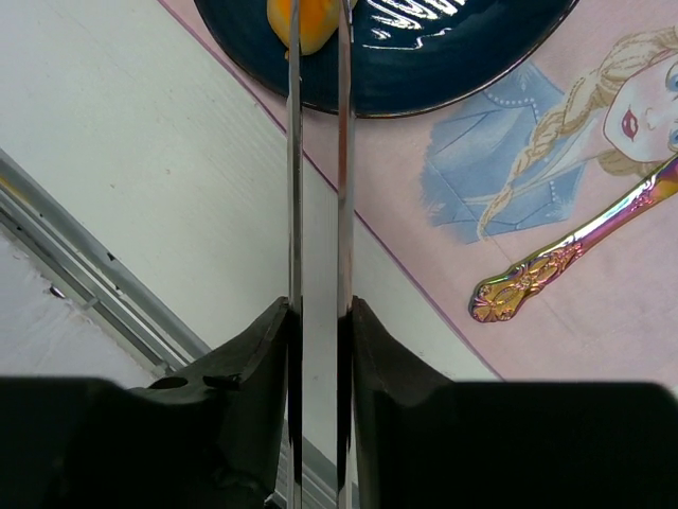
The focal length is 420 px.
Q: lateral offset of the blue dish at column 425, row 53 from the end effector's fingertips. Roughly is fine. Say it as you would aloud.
Right: forty-two millimetres.
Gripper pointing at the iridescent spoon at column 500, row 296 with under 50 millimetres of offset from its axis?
No.
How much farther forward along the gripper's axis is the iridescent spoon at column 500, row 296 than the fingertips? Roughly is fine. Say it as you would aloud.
Fifty millimetres.
